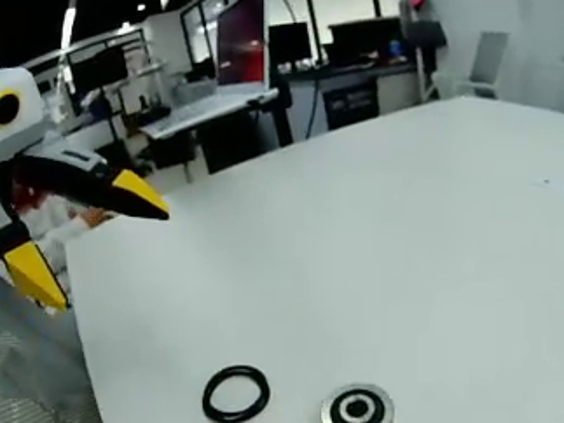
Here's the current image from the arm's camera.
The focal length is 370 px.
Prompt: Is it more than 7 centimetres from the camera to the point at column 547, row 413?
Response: yes

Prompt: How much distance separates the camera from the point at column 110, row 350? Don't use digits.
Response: twenty-nine centimetres

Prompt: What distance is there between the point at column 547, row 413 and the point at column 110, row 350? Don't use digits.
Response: thirty-five centimetres

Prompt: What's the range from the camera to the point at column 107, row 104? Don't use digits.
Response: three hundred twenty-three centimetres

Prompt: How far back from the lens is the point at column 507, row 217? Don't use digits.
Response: thirty-seven centimetres

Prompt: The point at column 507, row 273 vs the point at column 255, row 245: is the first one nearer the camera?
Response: yes

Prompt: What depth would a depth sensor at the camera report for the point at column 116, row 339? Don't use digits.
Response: thirty centimetres

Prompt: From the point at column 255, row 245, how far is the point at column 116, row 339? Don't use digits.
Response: eighteen centimetres

